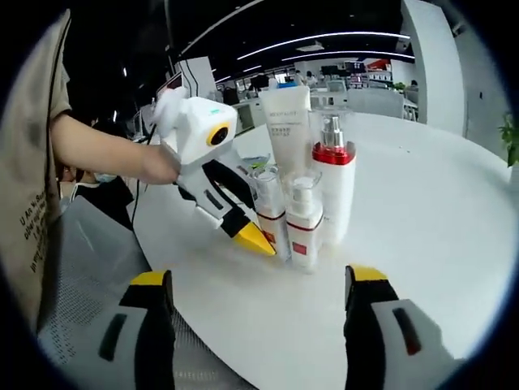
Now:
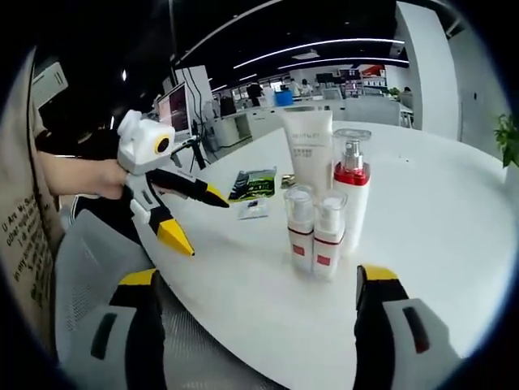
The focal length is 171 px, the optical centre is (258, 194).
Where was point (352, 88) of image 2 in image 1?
[357, 81]
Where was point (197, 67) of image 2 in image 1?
[199, 58]
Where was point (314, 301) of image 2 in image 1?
[291, 294]
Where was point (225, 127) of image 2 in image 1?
hidden
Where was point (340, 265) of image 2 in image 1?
[321, 255]
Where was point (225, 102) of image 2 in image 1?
[228, 93]
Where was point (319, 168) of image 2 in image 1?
[298, 148]
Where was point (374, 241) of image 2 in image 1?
[364, 233]
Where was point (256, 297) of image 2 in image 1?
[232, 285]
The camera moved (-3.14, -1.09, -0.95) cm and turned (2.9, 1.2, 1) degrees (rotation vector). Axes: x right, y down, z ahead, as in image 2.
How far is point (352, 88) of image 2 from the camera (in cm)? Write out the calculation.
In image 1: (357, 81)
Lens distortion: too large to triangulate
Depth: about 337.1 cm
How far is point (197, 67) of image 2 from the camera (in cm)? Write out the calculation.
In image 1: (199, 58)
Lens distortion: too large to triangulate
Depth: about 326.1 cm
